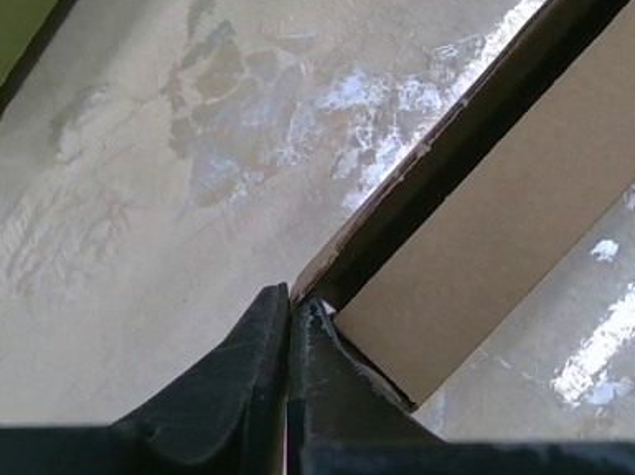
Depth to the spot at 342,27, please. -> 29.8 cm, roughly.
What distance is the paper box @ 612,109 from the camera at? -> Somewhere near 13.9 cm.
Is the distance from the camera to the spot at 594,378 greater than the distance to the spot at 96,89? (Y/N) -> N
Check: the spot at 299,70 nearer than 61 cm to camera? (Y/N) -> Y
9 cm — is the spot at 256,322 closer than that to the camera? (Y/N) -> N
